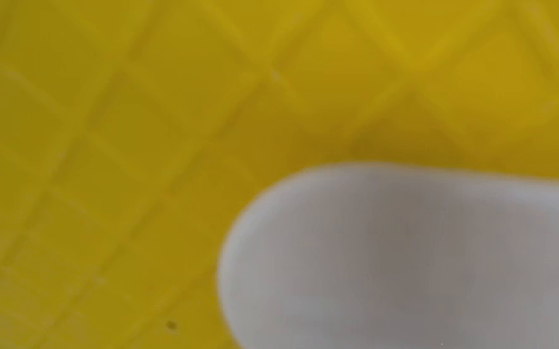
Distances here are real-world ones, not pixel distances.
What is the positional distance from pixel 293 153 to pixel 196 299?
2.8 centimetres

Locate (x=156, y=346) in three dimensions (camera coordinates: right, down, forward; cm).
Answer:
(-2.0, 2.7, 7.3)

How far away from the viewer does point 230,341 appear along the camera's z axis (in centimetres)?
6.7

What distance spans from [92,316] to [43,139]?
0.030 m

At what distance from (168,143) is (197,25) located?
0.042ft

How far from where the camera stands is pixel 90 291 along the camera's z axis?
0.228 ft

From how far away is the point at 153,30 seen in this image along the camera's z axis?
0.048m

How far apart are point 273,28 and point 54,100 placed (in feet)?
0.087

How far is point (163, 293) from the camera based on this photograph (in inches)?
2.57

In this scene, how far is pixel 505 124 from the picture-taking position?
0.136ft

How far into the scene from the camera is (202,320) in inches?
2.61

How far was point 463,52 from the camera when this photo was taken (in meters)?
0.041

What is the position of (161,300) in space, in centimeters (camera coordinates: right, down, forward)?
(-1.7, 1.8, 6.6)

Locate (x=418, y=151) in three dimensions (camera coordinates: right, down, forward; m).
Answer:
(0.015, -0.002, 0.045)

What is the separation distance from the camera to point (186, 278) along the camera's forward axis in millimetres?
62

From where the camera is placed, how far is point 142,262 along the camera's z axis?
0.207ft

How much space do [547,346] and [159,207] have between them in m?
0.054

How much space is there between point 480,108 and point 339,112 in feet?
0.047
